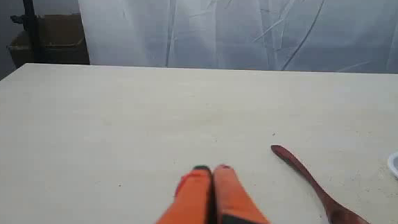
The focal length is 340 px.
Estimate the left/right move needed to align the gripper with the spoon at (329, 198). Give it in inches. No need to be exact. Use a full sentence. Compared with the fingertips, the spoon at (329, 198) sits off to the side by 5 in right.
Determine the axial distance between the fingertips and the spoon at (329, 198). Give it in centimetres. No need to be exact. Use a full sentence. For the fingertips to be even with the spoon at (329, 198), the arm must advance 21 cm.
